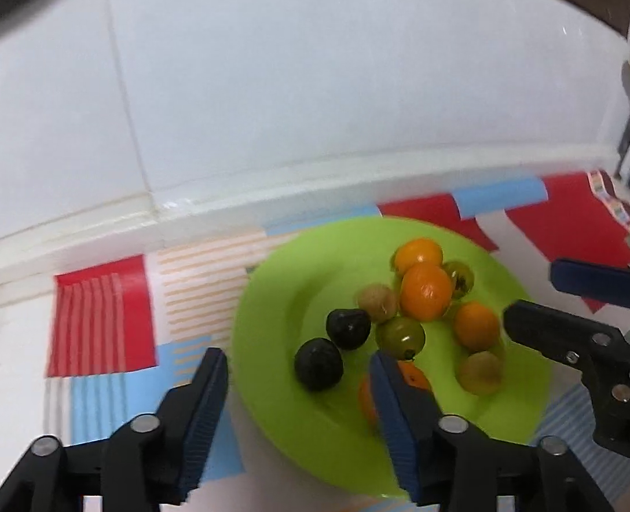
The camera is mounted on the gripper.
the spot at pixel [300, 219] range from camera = 297 millimeters
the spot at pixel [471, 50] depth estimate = 257 millimeters
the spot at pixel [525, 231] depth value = 327 millimeters
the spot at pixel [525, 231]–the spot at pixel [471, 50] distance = 189 millimeters
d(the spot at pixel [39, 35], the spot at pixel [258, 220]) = 225 millimeters
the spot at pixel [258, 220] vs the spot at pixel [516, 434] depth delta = 123 millimeters
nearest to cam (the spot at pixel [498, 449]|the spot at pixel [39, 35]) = the spot at pixel [498, 449]
